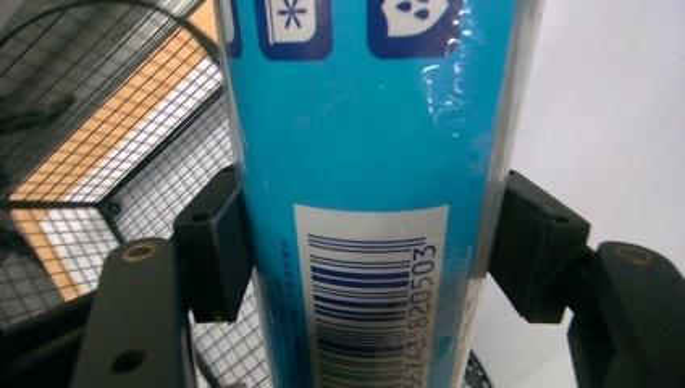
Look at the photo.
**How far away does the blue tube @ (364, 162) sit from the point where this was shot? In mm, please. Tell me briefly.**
The blue tube @ (364, 162) sits 60mm from the camera.

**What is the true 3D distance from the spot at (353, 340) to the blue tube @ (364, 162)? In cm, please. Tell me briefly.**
The spot at (353, 340) and the blue tube @ (364, 162) are 3.9cm apart.

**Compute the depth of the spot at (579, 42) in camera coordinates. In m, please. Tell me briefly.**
Measured from the camera, the spot at (579, 42) is 0.286m away.

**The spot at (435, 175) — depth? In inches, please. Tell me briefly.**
The distance between the lens and the spot at (435, 175) is 2.4in.

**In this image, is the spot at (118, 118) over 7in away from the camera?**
Yes.

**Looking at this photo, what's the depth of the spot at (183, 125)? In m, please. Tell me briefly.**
The spot at (183, 125) has a depth from the camera of 0.335m.

